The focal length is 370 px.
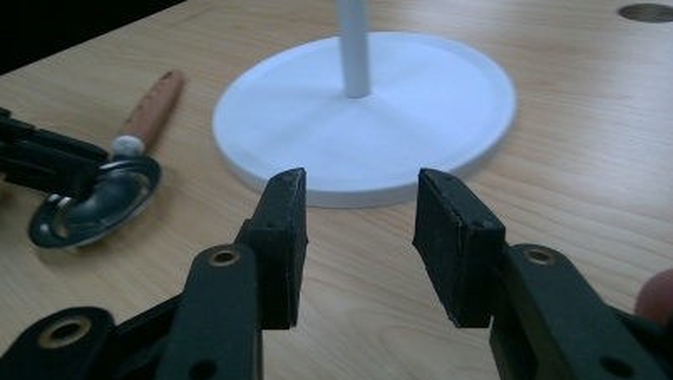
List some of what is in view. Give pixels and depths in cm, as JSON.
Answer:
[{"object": "spoon", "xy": [94, 198], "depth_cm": 20.1}]

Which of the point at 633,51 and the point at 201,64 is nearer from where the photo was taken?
the point at 633,51

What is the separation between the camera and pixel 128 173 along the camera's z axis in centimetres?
21.3

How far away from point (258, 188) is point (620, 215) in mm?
184

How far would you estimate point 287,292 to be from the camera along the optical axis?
7.7cm

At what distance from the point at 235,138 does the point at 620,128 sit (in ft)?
0.773

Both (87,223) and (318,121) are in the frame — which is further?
(318,121)

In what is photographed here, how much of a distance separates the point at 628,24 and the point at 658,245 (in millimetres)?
256

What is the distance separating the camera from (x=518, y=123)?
22.9 centimetres

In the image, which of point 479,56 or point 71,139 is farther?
point 479,56

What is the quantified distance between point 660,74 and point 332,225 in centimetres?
25.8

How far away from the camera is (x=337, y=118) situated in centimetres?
23.9

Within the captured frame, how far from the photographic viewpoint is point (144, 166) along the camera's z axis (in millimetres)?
215

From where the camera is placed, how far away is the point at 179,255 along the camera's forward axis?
0.606 feet

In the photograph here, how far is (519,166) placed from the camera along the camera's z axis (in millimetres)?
201

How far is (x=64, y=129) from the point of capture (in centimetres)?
29.5

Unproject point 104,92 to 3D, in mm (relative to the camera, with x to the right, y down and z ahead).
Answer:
(-215, -90, 336)

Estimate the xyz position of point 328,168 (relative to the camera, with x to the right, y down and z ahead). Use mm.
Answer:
(-4, -12, 204)
